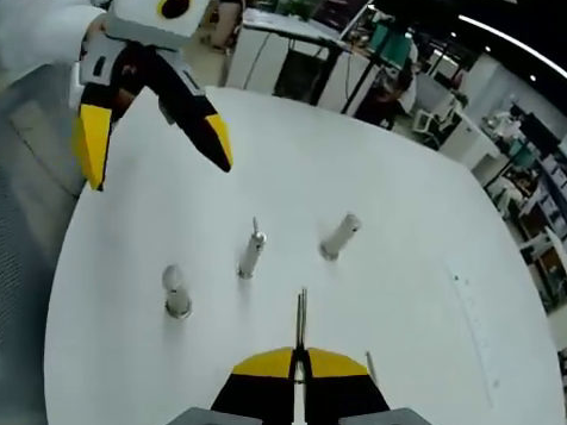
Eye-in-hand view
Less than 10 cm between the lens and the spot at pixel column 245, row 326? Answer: Nope.
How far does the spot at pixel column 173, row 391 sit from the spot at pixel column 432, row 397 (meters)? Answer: 0.293 m.
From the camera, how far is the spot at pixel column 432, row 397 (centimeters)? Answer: 21.0 cm.
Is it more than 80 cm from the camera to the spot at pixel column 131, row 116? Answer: Nope.
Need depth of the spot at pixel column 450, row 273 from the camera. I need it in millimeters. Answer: 370 mm.
